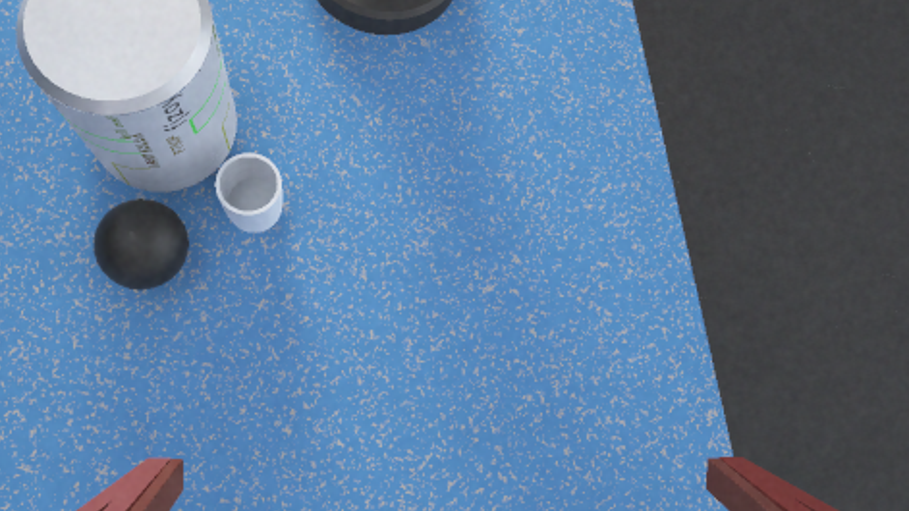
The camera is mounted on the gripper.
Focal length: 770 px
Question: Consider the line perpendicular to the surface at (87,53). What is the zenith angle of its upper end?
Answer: Approximately 0 deg

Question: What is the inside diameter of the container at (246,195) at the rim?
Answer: Approximately 0.026 metres

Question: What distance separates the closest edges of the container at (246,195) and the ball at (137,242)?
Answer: Approximately 0.020 metres

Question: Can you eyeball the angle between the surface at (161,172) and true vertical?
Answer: Approximately 0 deg

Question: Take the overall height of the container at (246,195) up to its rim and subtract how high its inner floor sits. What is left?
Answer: Approximately 0.031 metres

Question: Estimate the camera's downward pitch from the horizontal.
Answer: Approximately 74 deg

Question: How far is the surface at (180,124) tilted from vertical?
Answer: Approximately 0 deg

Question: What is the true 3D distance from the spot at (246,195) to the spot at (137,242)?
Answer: Approximately 0.064 metres

